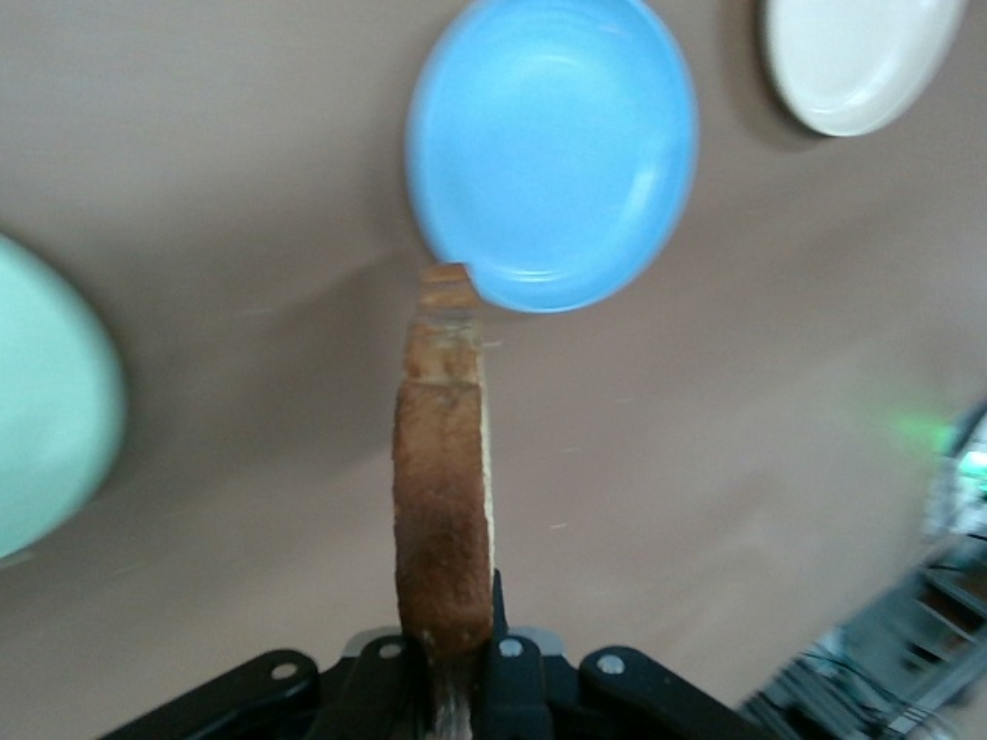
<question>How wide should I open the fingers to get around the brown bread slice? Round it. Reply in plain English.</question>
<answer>Just about 2 centimeters.</answer>
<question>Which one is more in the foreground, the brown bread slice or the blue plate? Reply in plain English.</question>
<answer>The brown bread slice is closer.</answer>
